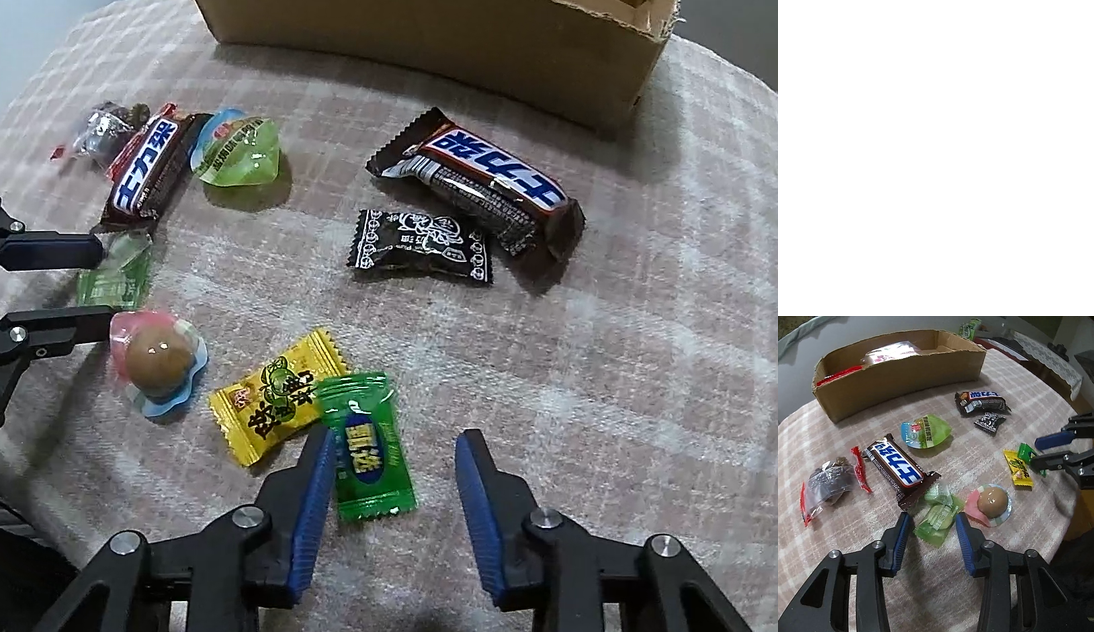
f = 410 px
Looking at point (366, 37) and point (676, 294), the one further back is point (366, 37).
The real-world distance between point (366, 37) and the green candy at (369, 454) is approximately 0.187 meters.
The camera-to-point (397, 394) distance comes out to 0.134 meters.
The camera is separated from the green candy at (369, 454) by 0.122 meters.
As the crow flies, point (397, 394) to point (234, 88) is 0.188 meters.
